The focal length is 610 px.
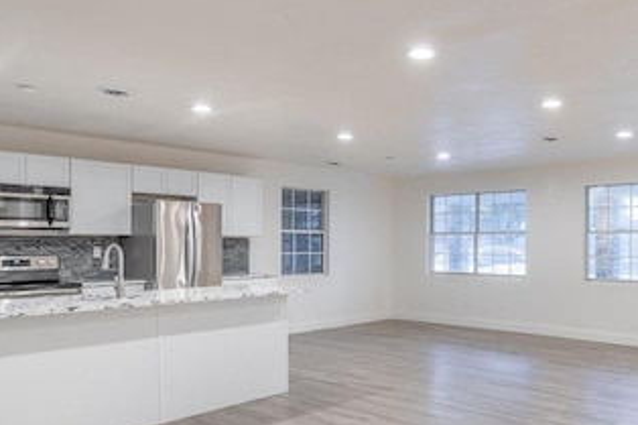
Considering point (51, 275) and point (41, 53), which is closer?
point (41, 53)

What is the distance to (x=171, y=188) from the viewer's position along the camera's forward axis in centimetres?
723

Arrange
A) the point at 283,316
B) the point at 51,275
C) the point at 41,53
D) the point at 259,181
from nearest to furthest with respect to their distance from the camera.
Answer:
1. the point at 41,53
2. the point at 283,316
3. the point at 51,275
4. the point at 259,181

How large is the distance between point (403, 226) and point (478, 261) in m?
1.53

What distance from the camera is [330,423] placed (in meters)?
4.50

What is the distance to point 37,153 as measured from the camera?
6790 millimetres

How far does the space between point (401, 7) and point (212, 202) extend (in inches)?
199

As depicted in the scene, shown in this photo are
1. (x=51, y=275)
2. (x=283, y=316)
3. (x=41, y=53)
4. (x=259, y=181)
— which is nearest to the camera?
(x=41, y=53)

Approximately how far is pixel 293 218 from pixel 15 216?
375 cm

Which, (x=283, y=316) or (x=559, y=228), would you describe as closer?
(x=283, y=316)

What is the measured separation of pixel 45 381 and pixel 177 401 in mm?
959

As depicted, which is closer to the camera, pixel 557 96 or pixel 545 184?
pixel 557 96

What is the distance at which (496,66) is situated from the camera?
12.2 feet

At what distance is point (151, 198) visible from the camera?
7.26m

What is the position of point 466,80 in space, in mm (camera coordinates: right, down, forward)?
(1016, -897, 4067)

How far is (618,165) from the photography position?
746 centimetres

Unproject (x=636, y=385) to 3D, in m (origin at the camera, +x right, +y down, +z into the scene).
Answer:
(2.96, 1.61, 5.22)

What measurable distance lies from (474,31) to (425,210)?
6.89 meters

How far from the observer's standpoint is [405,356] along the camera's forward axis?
6.92m

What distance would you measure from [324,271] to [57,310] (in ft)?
17.8

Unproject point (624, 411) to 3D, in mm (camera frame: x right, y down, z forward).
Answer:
(2411, 1573, 4436)

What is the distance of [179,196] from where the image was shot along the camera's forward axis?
7.37 metres

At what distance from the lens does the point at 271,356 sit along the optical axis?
540cm
